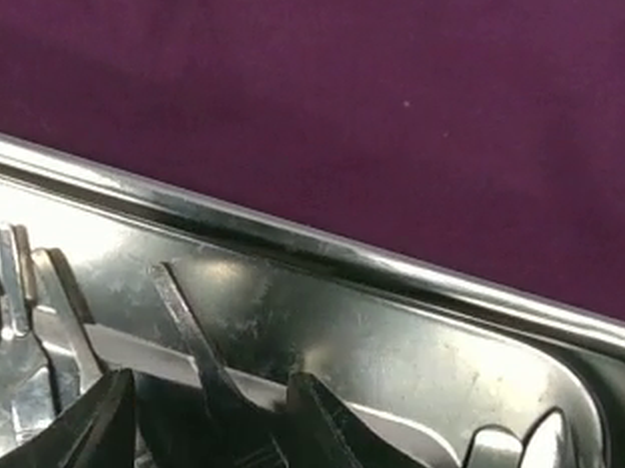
In the comparison between the point at column 317, row 285 and the point at column 351, row 449, the closer to the camera is the point at column 351, row 449.
The range from the camera to the point at column 205, row 33 is 0.159 m.
The point at column 329, row 205 appears at a camera distance of 0.160 m.
The point at column 263, row 329 sits 0.159 m from the camera.
The estimated depth of the point at column 577, row 193 from the camera is 0.163 m.
